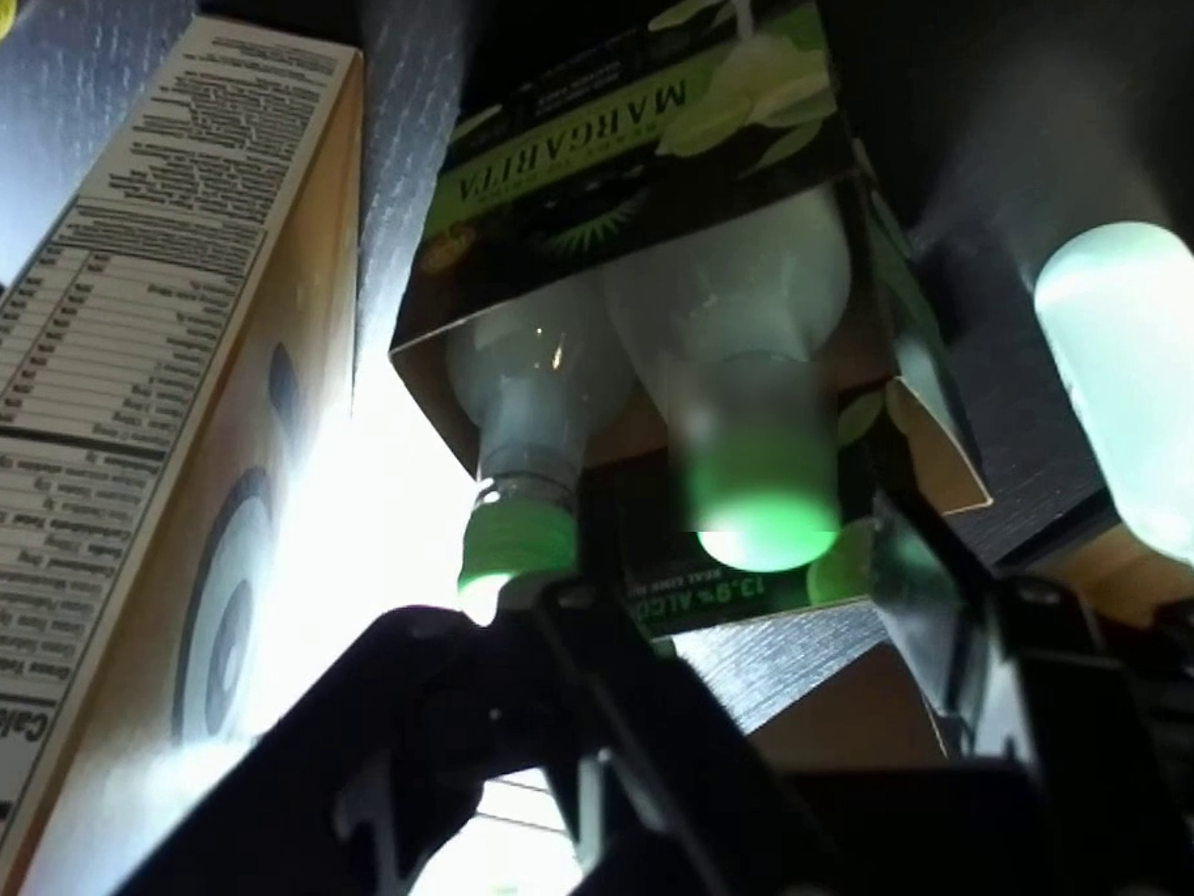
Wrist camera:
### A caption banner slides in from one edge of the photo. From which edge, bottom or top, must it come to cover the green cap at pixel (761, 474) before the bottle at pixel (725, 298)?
bottom

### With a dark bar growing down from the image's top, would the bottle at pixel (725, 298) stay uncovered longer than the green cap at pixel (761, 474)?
no

